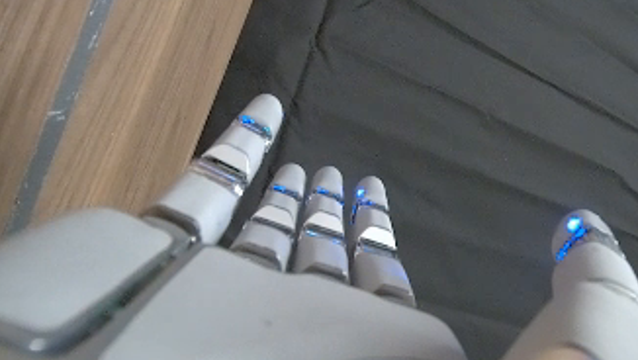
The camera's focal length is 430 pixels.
Less than 30 centimetres from the camera: is that where the spot at <0, 116> is?
Answer: Yes
Less than 90 centimetres from the camera: is that where the spot at <527, 36> is?
Answer: Yes
Less than 40 centimetres from the camera: is that where the spot at <488, 157> is?
Answer: No
Less than 58 centimetres from the camera: is that where the spot at <77, 61> is?
Answer: Yes
Less than 30 centimetres from the camera: is that where the spot at <0, 132> is?
Answer: Yes
Less than 30 centimetres from the camera: is that where the spot at <347, 42> is?
Answer: No
